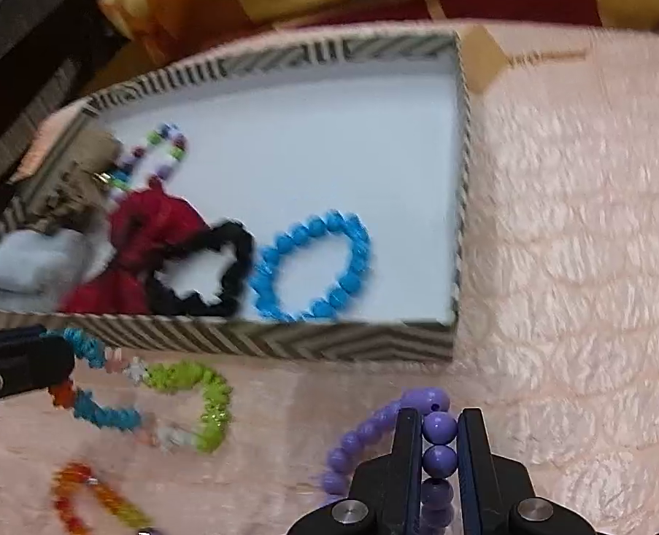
Is the surface at (51, 401) at less than 16 centimeters from the camera? Return JSON.
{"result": false}
The surface at (488, 127): how much farther than the surface at (422, 234) (centimetres)? Return JSON.
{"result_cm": 4.5}
Depth to the surface at (635, 126), please. [centimetres] Return JSON.
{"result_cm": 23.5}
